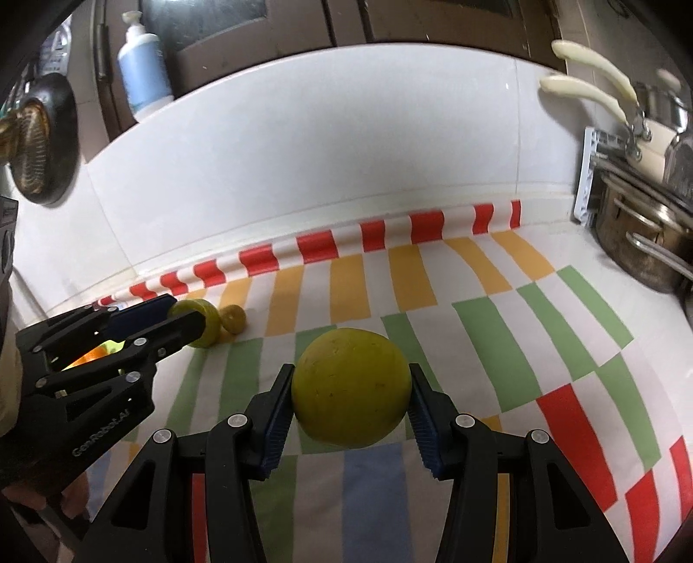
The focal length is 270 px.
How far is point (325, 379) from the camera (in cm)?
8.9
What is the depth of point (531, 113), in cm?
22.7
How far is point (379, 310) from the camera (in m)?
0.246
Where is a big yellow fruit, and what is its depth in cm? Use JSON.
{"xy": [352, 378], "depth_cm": 8.8}
